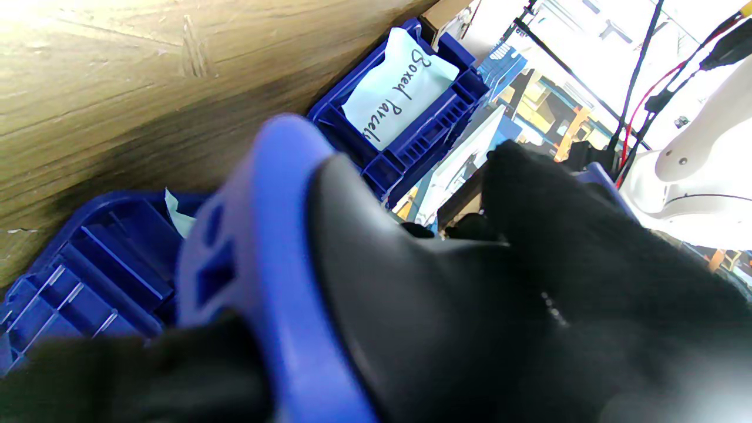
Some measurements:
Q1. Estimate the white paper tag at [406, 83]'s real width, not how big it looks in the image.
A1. About 8.3 cm.

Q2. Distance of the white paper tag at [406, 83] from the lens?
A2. Somewhere near 40.0 cm.

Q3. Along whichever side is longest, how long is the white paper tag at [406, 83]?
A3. close to 12.8 cm

